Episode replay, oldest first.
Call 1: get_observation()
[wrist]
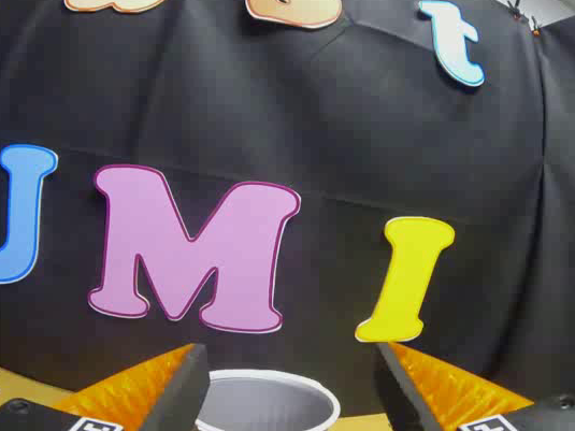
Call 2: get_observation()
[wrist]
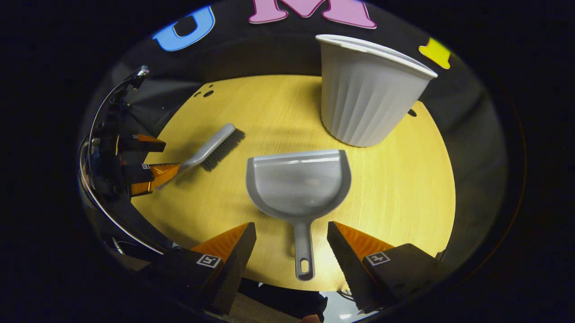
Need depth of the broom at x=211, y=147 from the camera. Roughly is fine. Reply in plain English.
0.27 m, roughly.
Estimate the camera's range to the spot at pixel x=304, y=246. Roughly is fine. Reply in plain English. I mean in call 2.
The camera is 0.16 m from the spot at pixel x=304, y=246.
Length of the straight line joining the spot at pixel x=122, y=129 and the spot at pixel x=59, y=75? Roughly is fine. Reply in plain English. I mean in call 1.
Looks like 0.18 m.
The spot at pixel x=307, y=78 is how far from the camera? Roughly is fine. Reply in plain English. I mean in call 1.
Maybe 0.61 m.
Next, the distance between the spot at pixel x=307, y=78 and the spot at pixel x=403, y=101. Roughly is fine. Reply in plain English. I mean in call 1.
Close to 0.21 m.
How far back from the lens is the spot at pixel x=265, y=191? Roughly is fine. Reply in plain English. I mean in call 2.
I'd estimate 0.26 m.
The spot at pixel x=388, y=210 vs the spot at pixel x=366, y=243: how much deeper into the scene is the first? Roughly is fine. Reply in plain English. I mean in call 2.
Looks like 0.14 m.
